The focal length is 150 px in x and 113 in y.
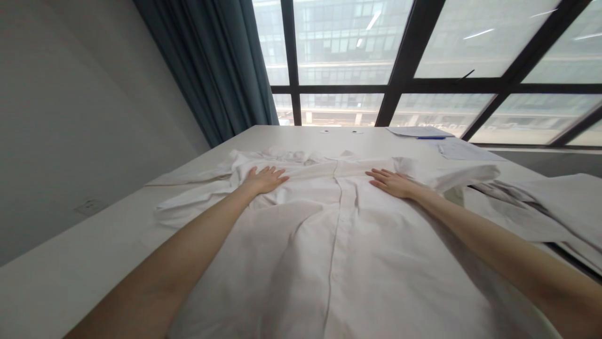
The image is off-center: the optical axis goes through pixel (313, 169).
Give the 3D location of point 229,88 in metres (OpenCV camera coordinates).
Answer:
(-0.612, -0.792, 1.078)

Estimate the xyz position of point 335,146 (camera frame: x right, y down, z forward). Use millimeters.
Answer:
(100, -139, 661)

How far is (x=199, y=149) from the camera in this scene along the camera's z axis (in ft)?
4.486

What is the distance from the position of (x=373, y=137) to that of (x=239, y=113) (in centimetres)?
111.2

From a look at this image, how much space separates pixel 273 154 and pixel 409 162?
0.488m

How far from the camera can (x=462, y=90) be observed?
1.193 meters

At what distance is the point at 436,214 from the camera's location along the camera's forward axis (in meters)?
0.292

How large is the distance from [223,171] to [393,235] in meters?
0.503

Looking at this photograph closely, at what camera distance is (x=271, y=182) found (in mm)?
386

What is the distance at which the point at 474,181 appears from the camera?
35.0cm

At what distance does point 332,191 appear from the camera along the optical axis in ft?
1.222

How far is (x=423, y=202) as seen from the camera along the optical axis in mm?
324

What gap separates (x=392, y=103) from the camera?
1195 mm

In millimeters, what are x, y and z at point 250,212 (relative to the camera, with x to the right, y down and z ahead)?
(-127, 116, 300)

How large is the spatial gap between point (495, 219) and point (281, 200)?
1.486ft

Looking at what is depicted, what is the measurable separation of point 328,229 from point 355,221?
0.060 m

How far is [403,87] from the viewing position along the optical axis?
1128mm
